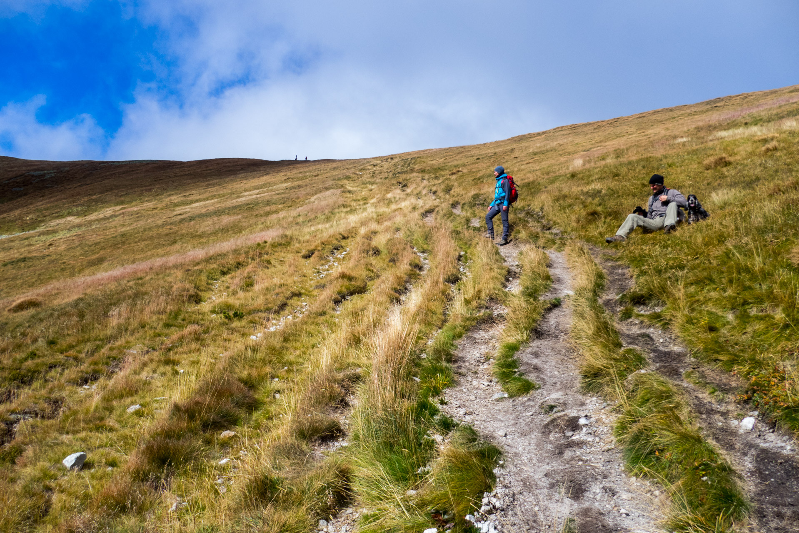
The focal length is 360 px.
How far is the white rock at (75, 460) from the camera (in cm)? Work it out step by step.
Edge pixels: (62, 461), (84, 461)
Real size: about 32.9 cm
Apparent size = 84 - 62 = 22 px
Distance from the camera = focal length * real size / apparent size = 360 * 32.9 / 22 = 538.4 cm
